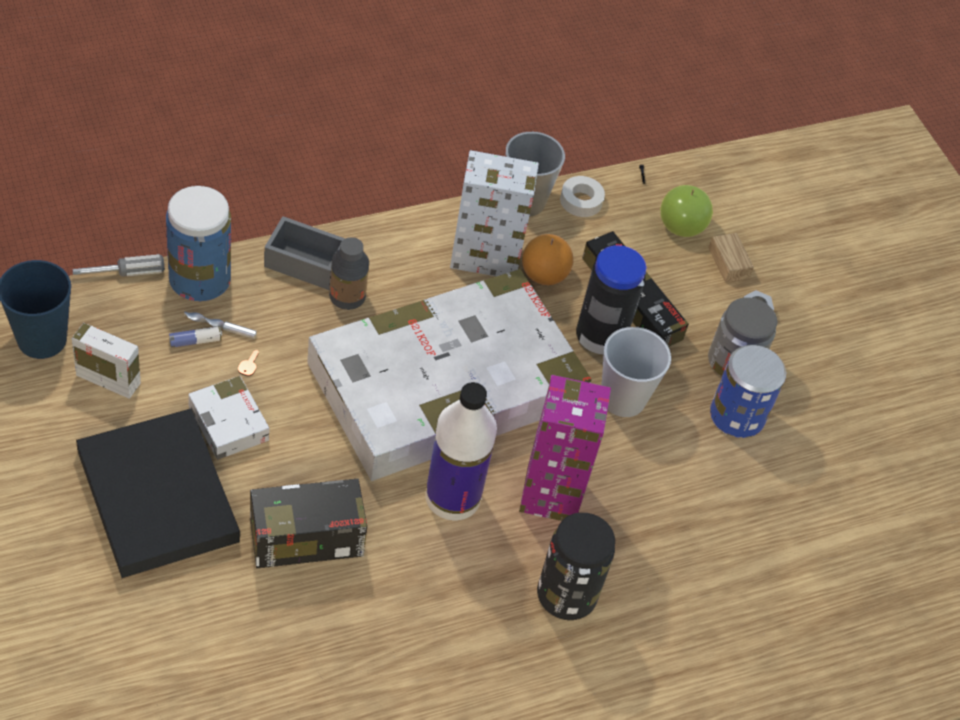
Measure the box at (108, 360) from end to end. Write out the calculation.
Real size ≈ 8.8 cm
Edge pixels: (72, 345), (139, 374)
Apparent size = sqrt((139 - 72)^2 + (374 - 345)^2) = 73 px
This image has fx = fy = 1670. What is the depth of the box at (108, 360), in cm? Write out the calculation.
Depth = focal length * real size / apparent size = 1670 * 8.8 / 73 = 201.3 cm
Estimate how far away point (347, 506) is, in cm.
194.1
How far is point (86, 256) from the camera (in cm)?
312.3
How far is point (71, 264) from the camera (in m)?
3.107
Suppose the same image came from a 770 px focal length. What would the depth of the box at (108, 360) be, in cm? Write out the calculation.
Depth = focal length * real size / apparent size = 770 * 8.8 / 73 = 92.8 cm
